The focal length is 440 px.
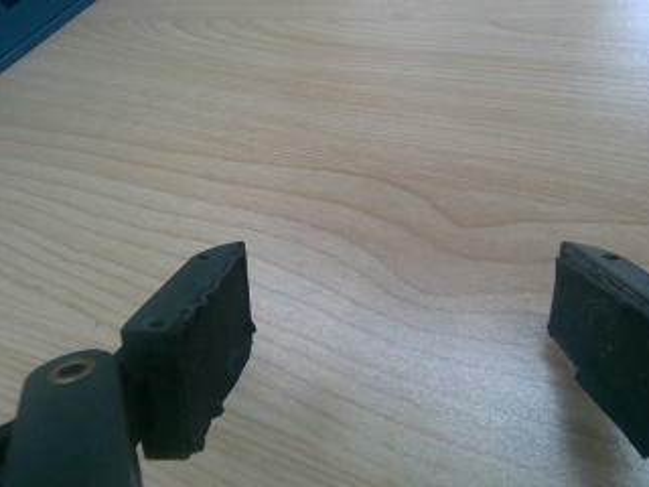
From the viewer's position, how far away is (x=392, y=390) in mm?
109

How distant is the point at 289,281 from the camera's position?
0.139 metres

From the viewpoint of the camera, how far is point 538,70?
0.161m

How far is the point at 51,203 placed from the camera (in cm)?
20.4

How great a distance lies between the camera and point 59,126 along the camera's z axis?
0.247 m

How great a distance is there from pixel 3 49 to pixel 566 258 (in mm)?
377

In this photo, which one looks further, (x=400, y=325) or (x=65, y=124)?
(x=65, y=124)

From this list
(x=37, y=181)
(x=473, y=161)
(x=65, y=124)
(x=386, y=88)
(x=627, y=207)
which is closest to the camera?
(x=627, y=207)

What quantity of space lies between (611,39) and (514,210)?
91 mm

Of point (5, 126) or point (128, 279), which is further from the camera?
point (5, 126)

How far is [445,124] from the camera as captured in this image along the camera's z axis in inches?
6.26

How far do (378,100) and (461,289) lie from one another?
0.094m

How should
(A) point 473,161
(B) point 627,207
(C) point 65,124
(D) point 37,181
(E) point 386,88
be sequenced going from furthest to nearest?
1. (C) point 65,124
2. (D) point 37,181
3. (E) point 386,88
4. (A) point 473,161
5. (B) point 627,207

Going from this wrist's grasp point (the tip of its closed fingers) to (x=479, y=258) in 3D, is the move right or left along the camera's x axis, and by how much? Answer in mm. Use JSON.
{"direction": "right", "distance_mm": 26}

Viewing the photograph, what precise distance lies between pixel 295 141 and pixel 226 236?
0.161 feet

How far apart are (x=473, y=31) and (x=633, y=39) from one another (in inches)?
2.46

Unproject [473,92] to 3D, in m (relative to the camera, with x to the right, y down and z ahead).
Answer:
(0.057, -0.058, 0.165)

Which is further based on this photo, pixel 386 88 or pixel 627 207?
pixel 386 88

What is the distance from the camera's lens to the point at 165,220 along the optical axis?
6.86 inches

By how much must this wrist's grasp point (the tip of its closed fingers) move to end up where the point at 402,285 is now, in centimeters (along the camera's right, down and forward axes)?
(0.4, 0.6, 1.5)

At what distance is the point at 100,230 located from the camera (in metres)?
0.183

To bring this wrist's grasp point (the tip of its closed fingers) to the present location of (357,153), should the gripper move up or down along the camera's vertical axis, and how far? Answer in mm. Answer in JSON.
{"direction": "up", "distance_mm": 40}

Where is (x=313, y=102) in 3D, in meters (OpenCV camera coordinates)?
(-0.004, -0.061, 0.191)

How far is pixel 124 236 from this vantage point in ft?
0.578

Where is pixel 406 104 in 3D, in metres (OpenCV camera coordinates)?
(0.033, -0.055, 0.172)

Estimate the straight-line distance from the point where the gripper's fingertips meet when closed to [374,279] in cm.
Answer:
2.0

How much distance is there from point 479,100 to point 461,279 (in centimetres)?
7.8
